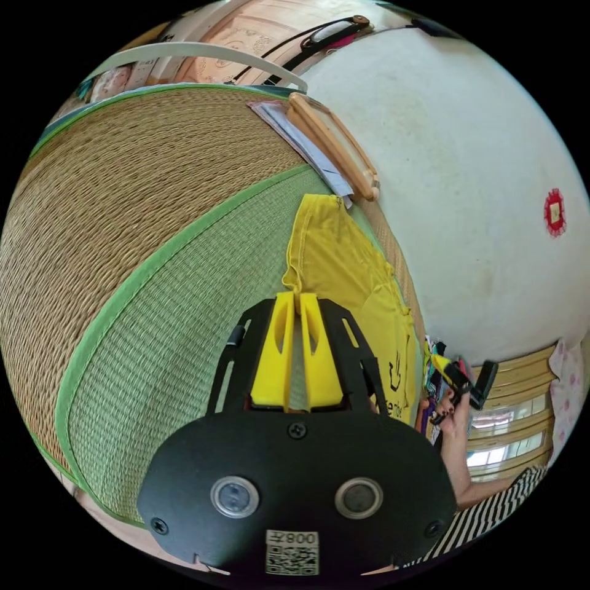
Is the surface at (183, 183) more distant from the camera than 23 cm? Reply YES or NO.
NO

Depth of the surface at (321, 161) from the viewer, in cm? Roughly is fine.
I'd estimate 25 cm.

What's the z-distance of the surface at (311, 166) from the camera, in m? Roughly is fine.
Looks like 0.26 m.

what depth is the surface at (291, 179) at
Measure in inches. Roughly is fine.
Approximately 8 in.

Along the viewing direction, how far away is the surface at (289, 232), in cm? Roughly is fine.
Roughly 19 cm from the viewpoint.

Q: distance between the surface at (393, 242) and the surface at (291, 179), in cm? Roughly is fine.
About 50 cm apart.

